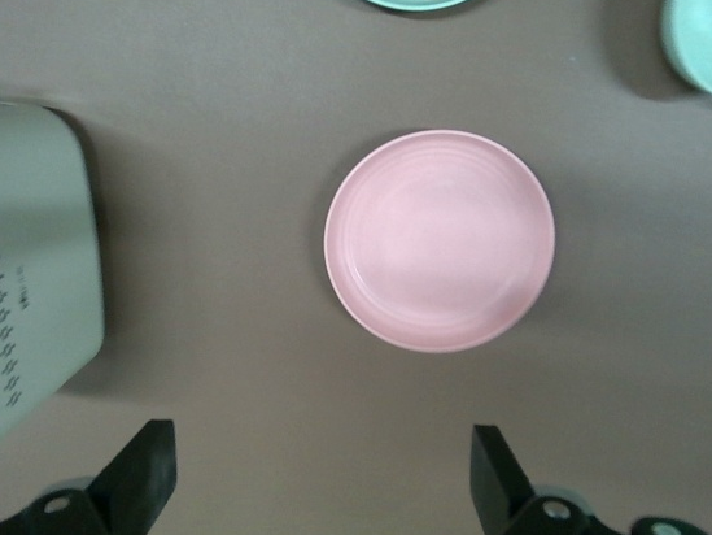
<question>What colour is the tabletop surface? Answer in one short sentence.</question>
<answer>The surface is a greyish beige.</answer>
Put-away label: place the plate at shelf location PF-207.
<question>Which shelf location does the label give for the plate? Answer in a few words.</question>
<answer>PF-207</answer>
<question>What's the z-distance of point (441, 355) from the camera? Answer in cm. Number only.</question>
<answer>49.6</answer>
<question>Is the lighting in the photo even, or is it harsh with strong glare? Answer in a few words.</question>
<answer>Fairly even, with soft shadows</answer>
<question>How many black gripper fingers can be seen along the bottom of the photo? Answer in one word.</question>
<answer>Two</answer>
